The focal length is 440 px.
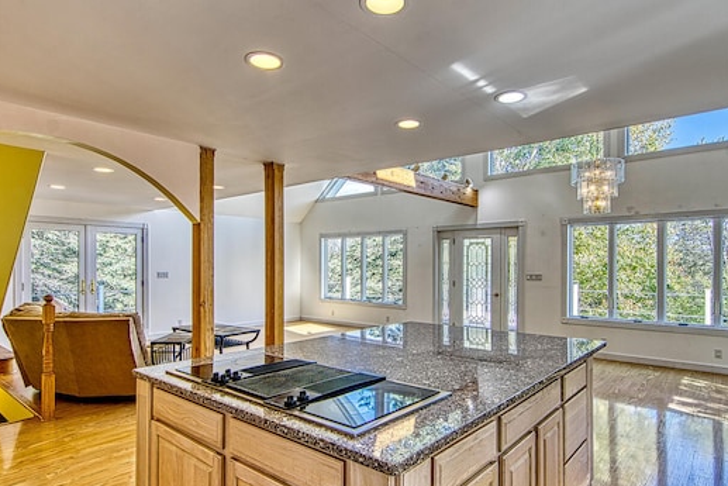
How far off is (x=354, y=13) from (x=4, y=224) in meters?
4.25

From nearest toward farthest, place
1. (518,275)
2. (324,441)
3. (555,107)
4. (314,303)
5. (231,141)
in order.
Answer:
(324,441)
(555,107)
(231,141)
(518,275)
(314,303)

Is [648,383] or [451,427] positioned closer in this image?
[451,427]

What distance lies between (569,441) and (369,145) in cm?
248

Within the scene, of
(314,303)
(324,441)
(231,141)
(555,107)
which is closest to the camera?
(324,441)

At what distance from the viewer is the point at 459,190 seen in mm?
7098

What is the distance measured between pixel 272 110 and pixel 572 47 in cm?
169

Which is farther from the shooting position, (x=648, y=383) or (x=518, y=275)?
(x=518, y=275)

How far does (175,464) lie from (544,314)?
5.98 metres

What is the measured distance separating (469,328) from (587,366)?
83cm

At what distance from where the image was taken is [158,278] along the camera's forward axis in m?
8.04

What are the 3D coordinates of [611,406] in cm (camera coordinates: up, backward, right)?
(-153, -404, 232)

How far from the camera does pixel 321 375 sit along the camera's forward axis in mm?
1775

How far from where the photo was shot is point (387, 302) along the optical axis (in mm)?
8633

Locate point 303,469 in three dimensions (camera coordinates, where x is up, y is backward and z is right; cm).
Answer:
(-65, -126, -17)

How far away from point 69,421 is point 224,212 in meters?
5.50

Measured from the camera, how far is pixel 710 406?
401cm

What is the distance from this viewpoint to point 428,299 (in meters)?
7.99

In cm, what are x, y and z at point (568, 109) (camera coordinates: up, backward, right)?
(80, -266, 123)

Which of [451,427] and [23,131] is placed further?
[23,131]

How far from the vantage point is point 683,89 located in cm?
235

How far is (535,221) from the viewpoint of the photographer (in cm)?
673

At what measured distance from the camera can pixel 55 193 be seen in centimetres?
634
